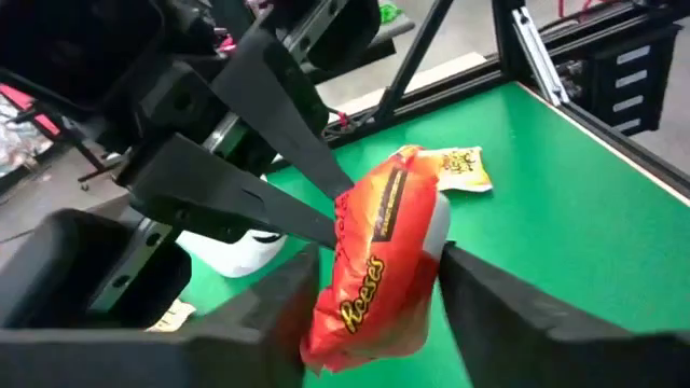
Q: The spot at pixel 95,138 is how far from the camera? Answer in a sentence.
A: The z-distance from the camera to the spot at pixel 95,138 is 0.122 m.
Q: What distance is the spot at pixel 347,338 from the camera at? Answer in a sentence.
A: The spot at pixel 347,338 has a depth from the camera of 0.083 m.
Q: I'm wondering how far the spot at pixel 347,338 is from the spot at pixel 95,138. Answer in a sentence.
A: In the real scene, the spot at pixel 95,138 and the spot at pixel 347,338 are separated by 0.111 m, point to point.
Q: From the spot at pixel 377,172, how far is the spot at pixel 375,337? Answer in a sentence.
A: The Euclidean distance from the spot at pixel 377,172 to the spot at pixel 375,337 measures 0.042 m.
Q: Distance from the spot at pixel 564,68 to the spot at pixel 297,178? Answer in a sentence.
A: As the crow flies, the spot at pixel 297,178 to the spot at pixel 564,68 is 0.465 m.
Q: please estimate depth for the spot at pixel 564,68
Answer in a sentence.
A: In camera coordinates, the spot at pixel 564,68 has a depth of 0.555 m.
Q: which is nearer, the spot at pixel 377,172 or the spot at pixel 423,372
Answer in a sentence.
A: Of the spot at pixel 377,172 and the spot at pixel 423,372, the shallower in depth is the spot at pixel 377,172.
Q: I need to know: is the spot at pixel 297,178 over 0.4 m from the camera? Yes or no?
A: Yes.
